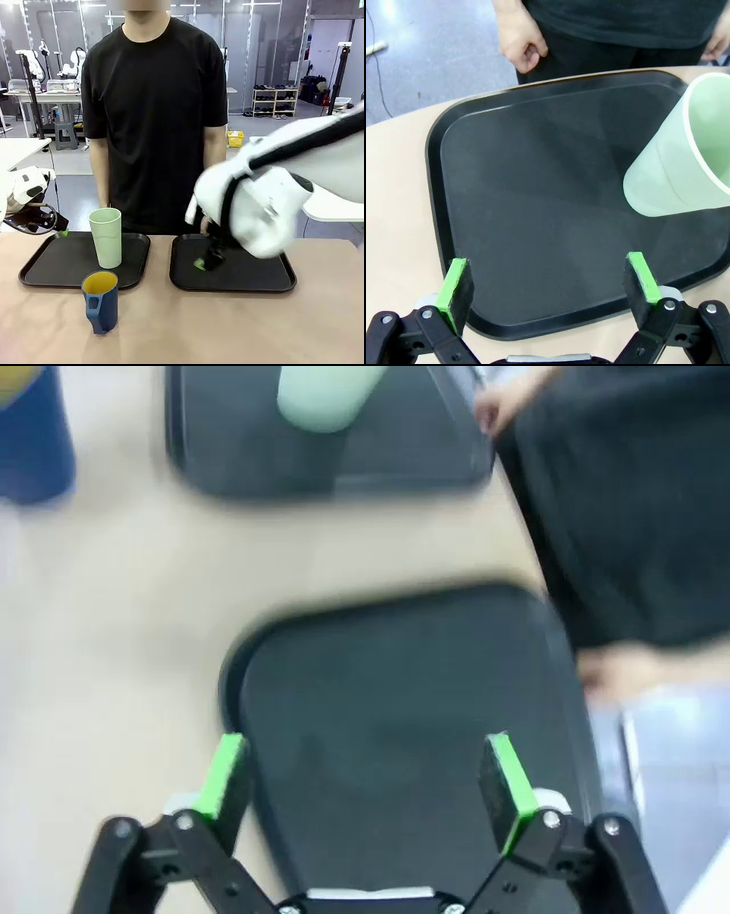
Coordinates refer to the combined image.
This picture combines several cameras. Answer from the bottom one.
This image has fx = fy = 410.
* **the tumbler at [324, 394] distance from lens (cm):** 24.4
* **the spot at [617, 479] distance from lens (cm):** 28.4
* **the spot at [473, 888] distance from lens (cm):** 25.4
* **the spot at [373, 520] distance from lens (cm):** 27.9
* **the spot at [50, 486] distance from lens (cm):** 19.6
